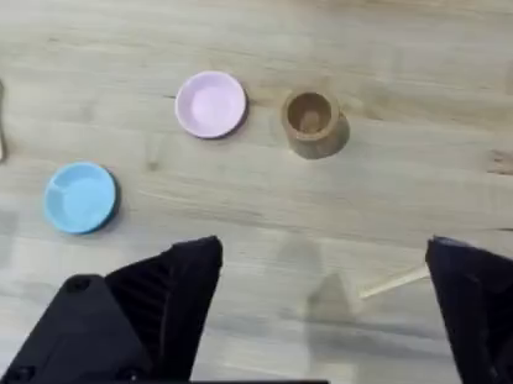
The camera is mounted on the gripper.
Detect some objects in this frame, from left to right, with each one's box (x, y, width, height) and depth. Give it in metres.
1. blue bowl: [45, 162, 72, 73]; 0.497 m
2. pink bowl: [174, 72, 73, 66]; 0.507 m
3. wooden cup: [282, 89, 68, 70]; 0.478 m
4. wooden stick: [360, 264, 70, 36]; 0.461 m

